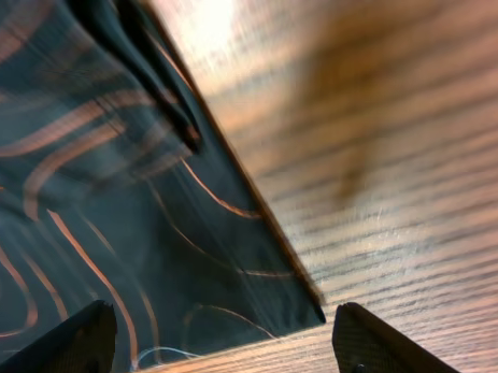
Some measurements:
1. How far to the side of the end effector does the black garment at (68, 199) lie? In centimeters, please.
left: 5.7
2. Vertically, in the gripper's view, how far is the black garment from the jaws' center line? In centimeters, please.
up: 1.5
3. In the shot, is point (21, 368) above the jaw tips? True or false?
False.
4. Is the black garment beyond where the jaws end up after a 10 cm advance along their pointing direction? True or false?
False.
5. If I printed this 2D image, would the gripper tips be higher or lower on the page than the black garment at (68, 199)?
Lower.
